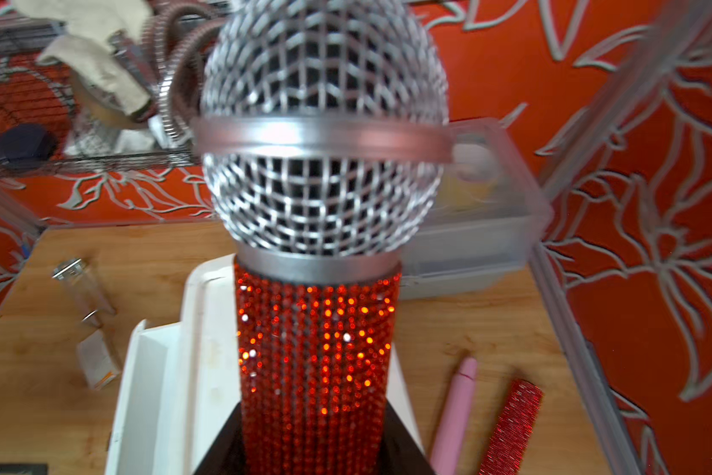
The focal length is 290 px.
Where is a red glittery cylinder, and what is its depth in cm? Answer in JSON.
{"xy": [313, 333], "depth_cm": 5.8}
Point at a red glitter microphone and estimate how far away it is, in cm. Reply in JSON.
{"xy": [324, 143], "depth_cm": 4.9}
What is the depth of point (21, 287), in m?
0.647
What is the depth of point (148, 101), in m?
0.326
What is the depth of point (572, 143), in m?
0.502
